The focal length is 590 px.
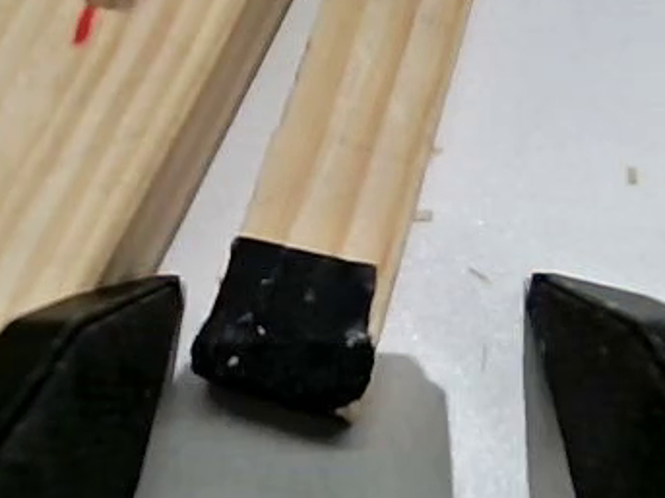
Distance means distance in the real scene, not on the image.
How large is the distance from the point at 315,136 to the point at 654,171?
2.38 inches

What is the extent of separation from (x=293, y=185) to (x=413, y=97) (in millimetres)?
26

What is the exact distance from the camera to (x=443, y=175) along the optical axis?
106mm

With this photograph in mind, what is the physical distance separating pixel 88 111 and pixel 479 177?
0.220 ft

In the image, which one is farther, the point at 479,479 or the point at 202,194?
the point at 202,194

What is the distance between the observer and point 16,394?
0.201 feet

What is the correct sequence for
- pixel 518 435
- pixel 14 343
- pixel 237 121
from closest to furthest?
pixel 14 343 < pixel 518 435 < pixel 237 121

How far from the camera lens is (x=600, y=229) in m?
0.10

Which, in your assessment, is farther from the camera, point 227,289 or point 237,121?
point 237,121

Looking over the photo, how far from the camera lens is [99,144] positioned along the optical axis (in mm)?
96

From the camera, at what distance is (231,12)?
0.10 m

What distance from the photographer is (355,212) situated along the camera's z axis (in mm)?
95

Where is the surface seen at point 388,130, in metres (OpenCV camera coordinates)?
(0.010, -0.020, 0.099)

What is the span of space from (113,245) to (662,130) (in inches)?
3.80

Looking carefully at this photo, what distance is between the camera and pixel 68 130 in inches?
3.81

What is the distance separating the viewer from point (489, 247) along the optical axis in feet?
0.33

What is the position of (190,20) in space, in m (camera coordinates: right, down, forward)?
(-0.024, -0.039, 0.101)

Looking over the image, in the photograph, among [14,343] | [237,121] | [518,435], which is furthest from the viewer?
[237,121]

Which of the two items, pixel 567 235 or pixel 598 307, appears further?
pixel 567 235

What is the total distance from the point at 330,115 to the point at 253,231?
2.4 cm

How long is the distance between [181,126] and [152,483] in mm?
56

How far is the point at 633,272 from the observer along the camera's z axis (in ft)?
0.32

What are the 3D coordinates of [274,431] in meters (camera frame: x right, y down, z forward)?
(-0.009, 0.028, 0.092)
